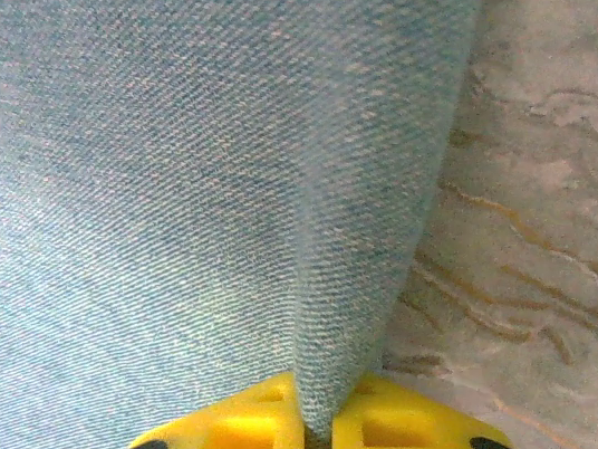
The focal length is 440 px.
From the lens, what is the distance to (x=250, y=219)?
94mm

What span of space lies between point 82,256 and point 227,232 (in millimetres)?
41

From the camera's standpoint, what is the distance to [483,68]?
7.6 cm

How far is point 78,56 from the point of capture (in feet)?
0.318

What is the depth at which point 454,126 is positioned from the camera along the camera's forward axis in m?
0.082

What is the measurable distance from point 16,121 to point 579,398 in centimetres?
13.9

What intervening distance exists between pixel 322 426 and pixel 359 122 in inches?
2.09

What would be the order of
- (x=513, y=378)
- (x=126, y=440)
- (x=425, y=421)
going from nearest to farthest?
(x=425, y=421) → (x=513, y=378) → (x=126, y=440)

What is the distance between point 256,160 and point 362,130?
26mm

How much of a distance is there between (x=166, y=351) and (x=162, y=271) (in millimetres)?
21

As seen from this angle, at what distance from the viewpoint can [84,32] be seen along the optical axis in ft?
0.312

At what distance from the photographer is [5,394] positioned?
136 millimetres

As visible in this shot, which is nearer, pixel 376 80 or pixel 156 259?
pixel 376 80

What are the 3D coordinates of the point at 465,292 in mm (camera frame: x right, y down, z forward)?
(35, 14, 90)

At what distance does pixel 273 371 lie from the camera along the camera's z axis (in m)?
0.100

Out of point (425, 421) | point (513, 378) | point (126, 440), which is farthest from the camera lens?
point (126, 440)

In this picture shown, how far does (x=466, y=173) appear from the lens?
3.27 inches

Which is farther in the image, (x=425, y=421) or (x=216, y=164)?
(x=216, y=164)

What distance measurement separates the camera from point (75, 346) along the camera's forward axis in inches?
4.70

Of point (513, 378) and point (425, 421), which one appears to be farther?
point (513, 378)

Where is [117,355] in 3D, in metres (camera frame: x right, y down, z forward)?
(-0.047, 0.034, 0.114)

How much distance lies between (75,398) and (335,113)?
0.110m

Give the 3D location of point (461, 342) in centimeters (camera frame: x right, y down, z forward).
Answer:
(3.6, 2.6, 9.4)
